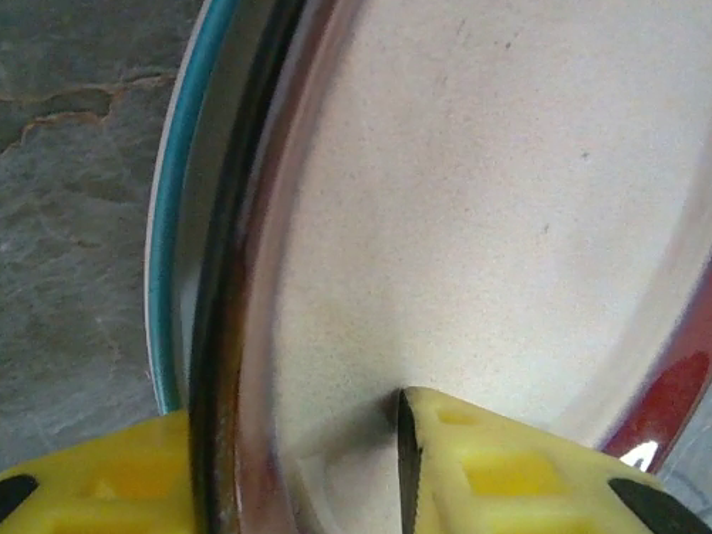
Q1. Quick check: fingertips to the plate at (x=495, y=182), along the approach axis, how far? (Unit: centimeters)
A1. To be level with the plate at (x=495, y=182), the gripper must still advance 4.5 cm.

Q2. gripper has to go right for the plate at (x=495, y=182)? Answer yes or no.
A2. Yes.

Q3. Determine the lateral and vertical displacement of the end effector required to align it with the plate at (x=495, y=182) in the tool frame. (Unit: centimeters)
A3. The sideways and vertical offset from the gripper's axis to the plate at (x=495, y=182) is 3.8 cm right and 2.5 cm up.

